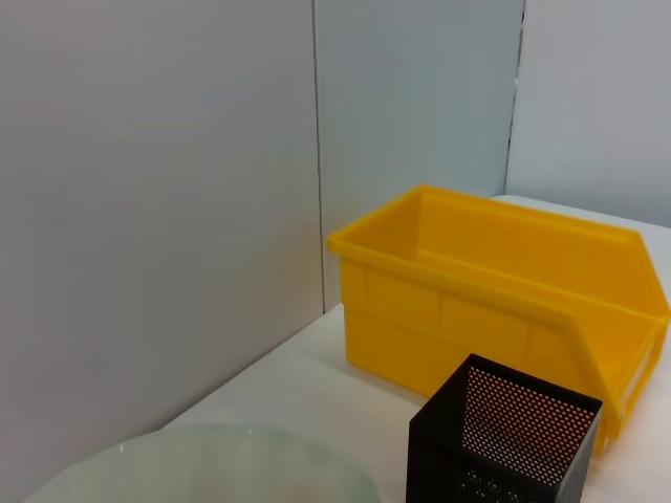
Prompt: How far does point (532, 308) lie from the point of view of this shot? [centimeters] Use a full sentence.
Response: The distance from the camera to point (532, 308) is 39.1 cm.

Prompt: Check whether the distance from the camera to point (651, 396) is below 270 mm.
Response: no

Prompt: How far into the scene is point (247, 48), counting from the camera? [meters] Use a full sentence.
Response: The estimated depth of point (247, 48) from the camera is 0.446 m.

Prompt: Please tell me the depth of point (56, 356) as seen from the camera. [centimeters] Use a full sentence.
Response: Seen from the camera, point (56, 356) lies at a depth of 38.6 cm.

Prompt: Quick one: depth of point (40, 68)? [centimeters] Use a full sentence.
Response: Looking through the camera, point (40, 68) is about 33.6 cm away.

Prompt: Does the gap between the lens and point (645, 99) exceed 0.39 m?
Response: yes

